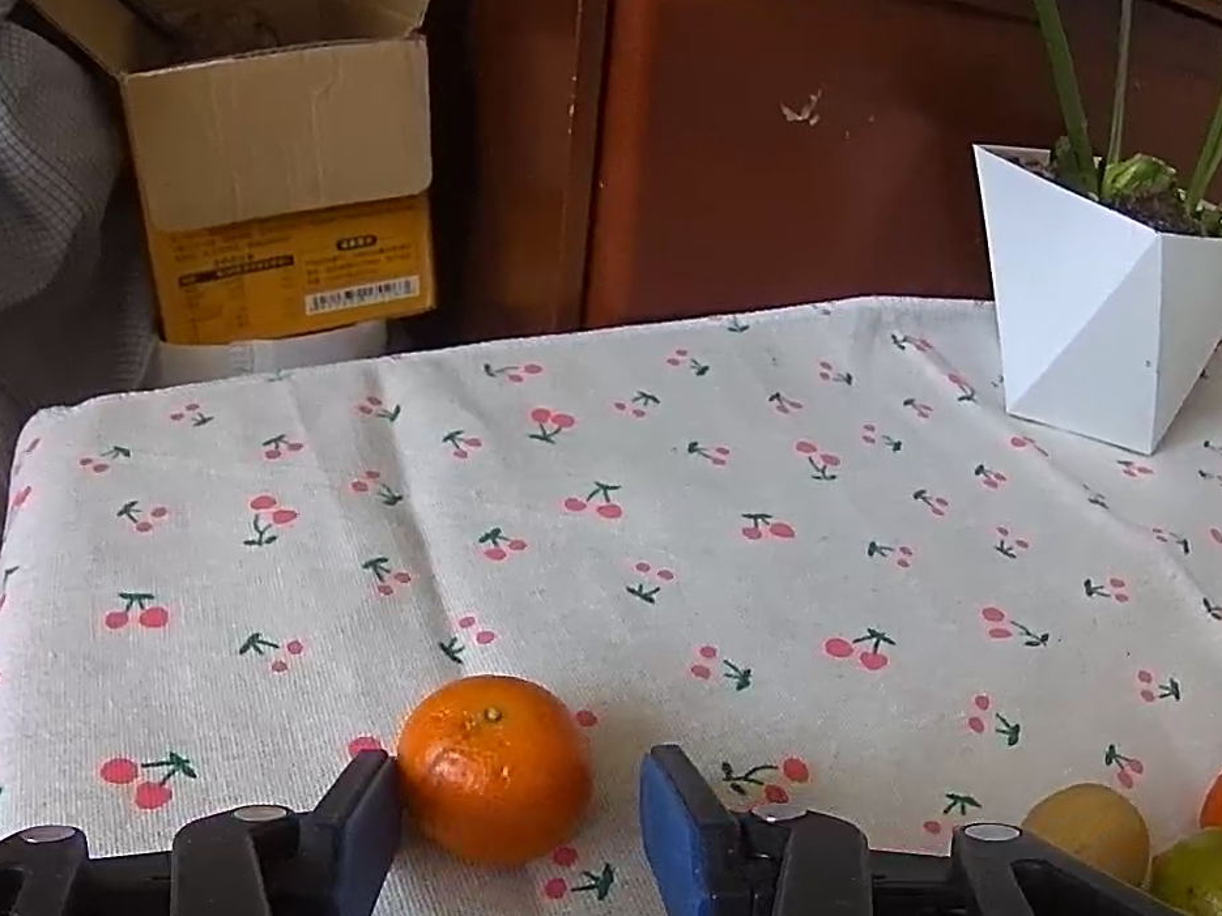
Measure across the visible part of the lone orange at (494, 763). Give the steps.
Physical size ≈ 3.2 cm
Endpoints: (466, 678), (527, 863)
Size in pixels = √((527 - 466)² + (863 - 678)²) = 195 px
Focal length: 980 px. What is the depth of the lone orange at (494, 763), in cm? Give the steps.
Depth = focal length · physical size / size in pixels = 980 · 3.2 / 195 = 16.1 cm
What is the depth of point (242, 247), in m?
0.40
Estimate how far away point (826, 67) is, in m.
0.27
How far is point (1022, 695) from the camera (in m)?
0.20
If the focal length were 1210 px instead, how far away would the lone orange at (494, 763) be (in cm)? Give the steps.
Depth = focal length · physical size / size in pixels = 1210 · 3.2 / 195 = 19.9 cm
